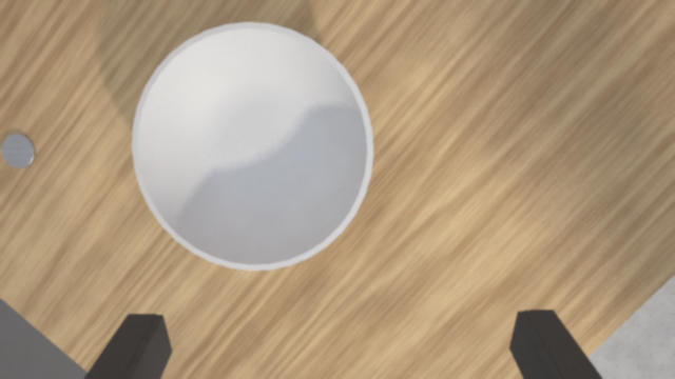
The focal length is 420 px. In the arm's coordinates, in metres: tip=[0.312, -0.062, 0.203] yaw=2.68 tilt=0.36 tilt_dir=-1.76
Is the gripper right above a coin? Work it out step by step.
Coin: at (18, 151)
Going straight down, the gripper lands at: (362, 228)
Offset right in the picture ≈ -0.207 m
Offset up in the picture ≈ 0.046 m
Picture right, in the arm's axes = (cos(yaw), sin(yaw)) = (cos(2.68), sin(2.68)) = (-0.895, 0.445)
Picture up, in the arm's axes = (-sin(yaw), cos(yaw)) = (-0.445, -0.895)
Move = offset right × picture right + offset up × picture up = -0.207 × (-0.895, 0.445) + 0.046 × (-0.445, -0.895) = (0.165, -0.133) m
New position = tip + move = (0.312, -0.062) + (0.165, -0.133) = (0.477, -0.195) m
Distance to move = √(0.165² + (-0.133)²) = 0.212 m
Lined up (within 0.02 m)? 0.212 ≥ 0.02, so no
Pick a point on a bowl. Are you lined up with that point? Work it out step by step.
Bowl: at (252, 146)
Going straight down, the gripper lands at: (362, 228)
Offset right in the picture ≈ -0.061 m
Offset up in the picture ≈ 0.047 m
Picture right, in the arm's axes = (cos(yaw), sin(yaw)) = (cos(2.68), sin(2.68)) = (-0.895, 0.445)
Picture up, in the arm's axes = (-sin(yaw), cos(yaw)) = (-0.445, -0.895)
Move = offset right × picture right + offset up × picture up = -0.061 × (-0.895, 0.445) + 0.047 × (-0.445, -0.895) = (0.034, -0.069) m
New position = tip + move = (0.312, -0.062) + (0.034, -0.069) = (0.346, -0.131) m
Distance to move = √(0.034² + (-0.069)²) = 0.077 m
Lined up (within 0.02 m)? 0.077 ≥ 0.02, so no
